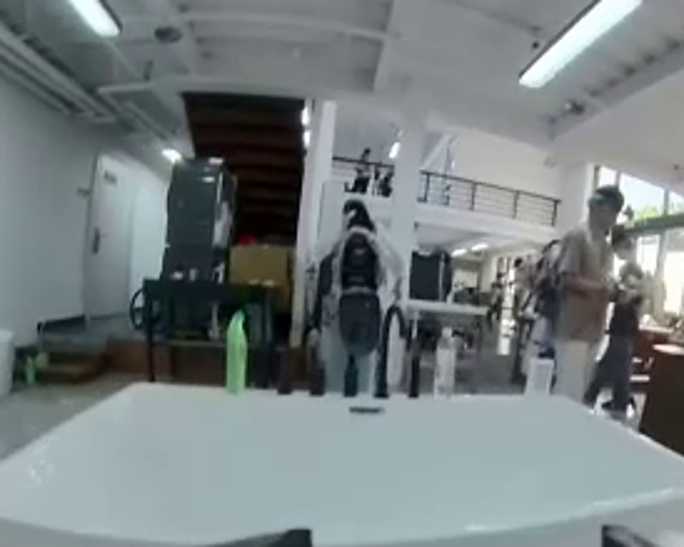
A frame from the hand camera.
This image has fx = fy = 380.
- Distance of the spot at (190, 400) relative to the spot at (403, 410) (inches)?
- approx. 24.8 inches
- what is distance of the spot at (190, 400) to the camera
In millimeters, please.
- approx. 1099 millimeters
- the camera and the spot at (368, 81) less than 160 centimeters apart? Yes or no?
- no
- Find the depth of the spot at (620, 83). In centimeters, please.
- approx. 247.3 centimeters
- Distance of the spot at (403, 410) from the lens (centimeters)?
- approx. 107.4 centimeters
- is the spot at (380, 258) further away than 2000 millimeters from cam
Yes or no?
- yes
